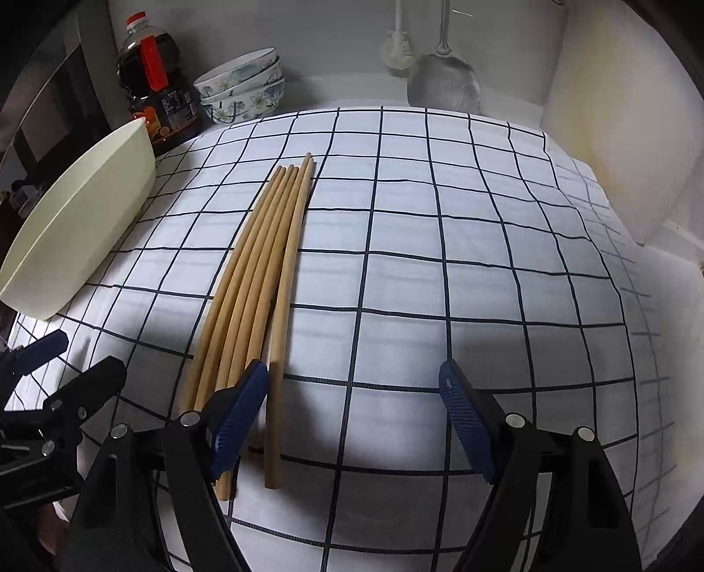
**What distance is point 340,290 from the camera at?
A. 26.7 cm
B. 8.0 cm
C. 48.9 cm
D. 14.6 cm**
D.

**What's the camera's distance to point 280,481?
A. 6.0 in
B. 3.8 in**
B.

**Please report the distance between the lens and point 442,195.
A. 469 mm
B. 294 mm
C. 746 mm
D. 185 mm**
D.

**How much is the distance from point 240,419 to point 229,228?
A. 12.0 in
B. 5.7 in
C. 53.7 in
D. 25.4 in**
B.

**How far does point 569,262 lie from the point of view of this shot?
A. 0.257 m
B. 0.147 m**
B.

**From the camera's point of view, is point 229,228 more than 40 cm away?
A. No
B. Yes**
A.

